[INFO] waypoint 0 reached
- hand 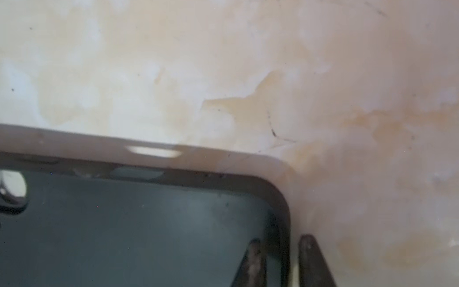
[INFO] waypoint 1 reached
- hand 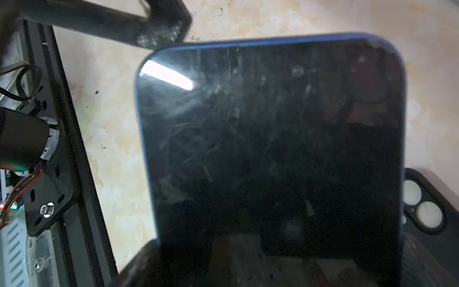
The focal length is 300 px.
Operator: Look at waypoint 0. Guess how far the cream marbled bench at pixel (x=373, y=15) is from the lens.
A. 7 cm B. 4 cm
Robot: A. 7 cm
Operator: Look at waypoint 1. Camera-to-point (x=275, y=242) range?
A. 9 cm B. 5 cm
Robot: A. 9 cm
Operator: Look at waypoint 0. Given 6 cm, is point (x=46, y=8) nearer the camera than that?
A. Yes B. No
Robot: B. No
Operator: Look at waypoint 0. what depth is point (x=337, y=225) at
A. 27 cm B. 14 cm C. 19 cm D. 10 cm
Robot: D. 10 cm
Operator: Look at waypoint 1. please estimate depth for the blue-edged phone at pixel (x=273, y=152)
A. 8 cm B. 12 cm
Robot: A. 8 cm
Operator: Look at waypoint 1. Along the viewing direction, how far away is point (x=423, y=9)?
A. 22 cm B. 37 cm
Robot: A. 22 cm
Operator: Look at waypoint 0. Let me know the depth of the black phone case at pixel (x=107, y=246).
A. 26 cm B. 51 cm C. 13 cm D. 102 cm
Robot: C. 13 cm
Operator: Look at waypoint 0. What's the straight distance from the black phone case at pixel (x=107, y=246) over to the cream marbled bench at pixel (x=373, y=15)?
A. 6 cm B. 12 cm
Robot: B. 12 cm
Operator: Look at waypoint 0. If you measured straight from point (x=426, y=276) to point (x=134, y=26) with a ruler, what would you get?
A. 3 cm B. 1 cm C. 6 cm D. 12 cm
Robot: D. 12 cm
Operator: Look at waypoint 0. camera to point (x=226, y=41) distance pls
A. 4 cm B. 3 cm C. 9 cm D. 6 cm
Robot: C. 9 cm
